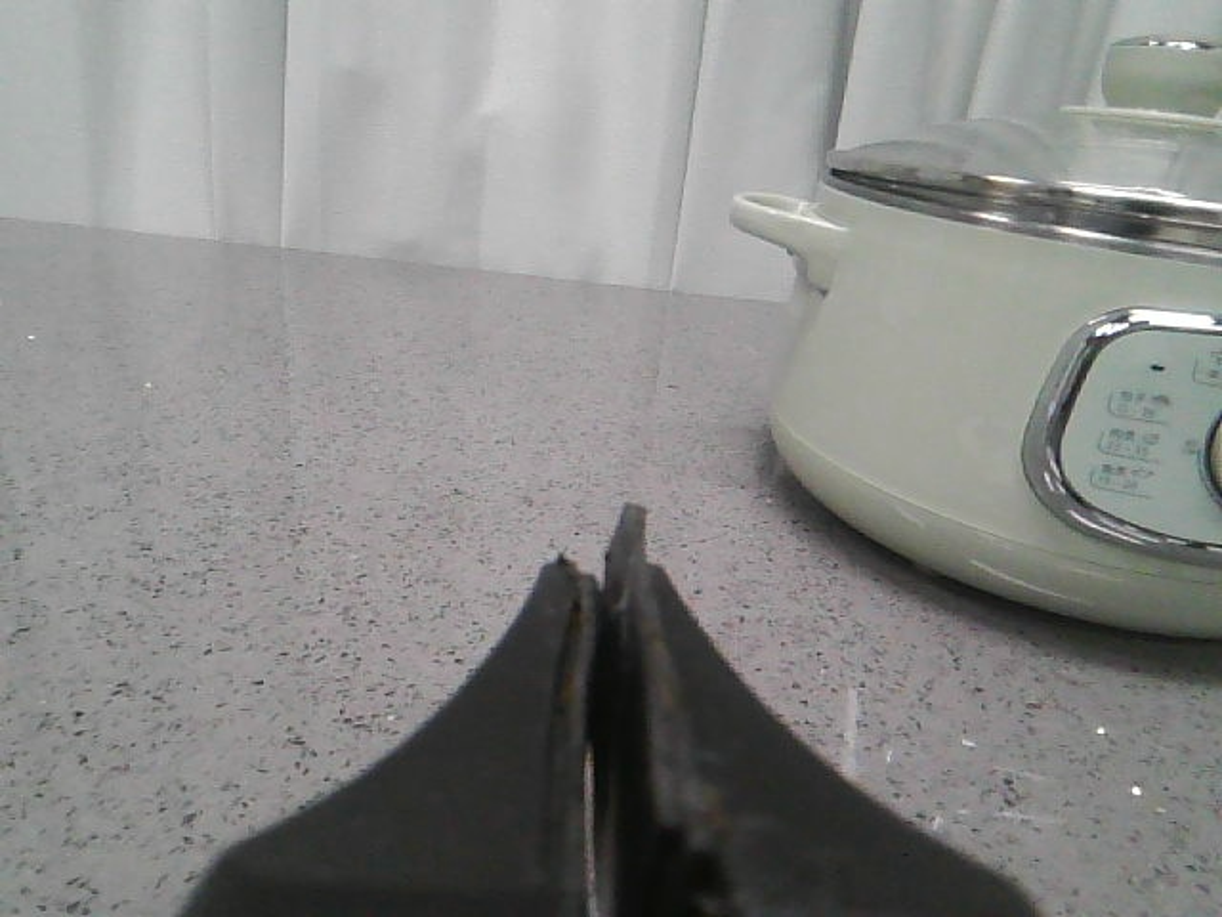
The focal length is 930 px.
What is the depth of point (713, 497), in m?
0.400
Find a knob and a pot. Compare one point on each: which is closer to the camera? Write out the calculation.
Knob: pixel (1165, 75), depth ≈ 34.1 cm
Pot: pixel (999, 396), depth ≈ 29.9 cm
Compare the depths: 29.9 < 34.1
Closer: pot
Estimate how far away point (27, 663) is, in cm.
25.4
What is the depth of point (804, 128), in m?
0.737
